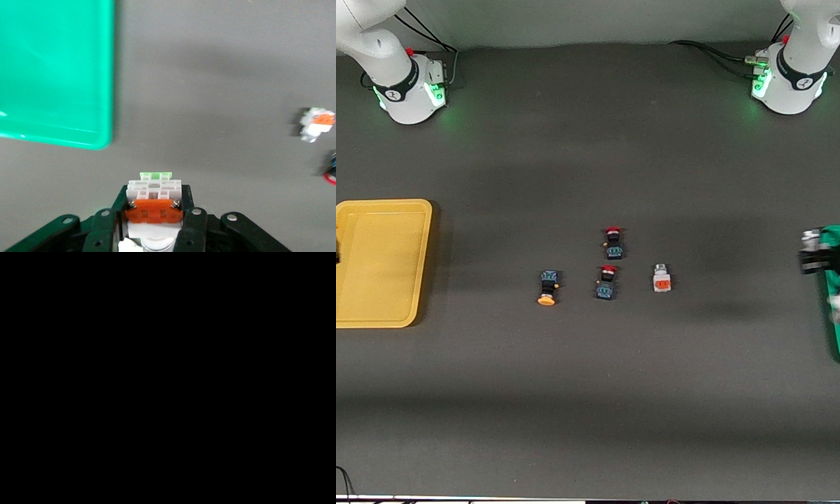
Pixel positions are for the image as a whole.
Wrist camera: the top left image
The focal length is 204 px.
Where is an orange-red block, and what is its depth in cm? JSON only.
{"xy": [154, 202], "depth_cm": 12.6}
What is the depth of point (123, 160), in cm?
45.6
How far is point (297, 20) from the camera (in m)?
0.297
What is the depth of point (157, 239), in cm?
14.0
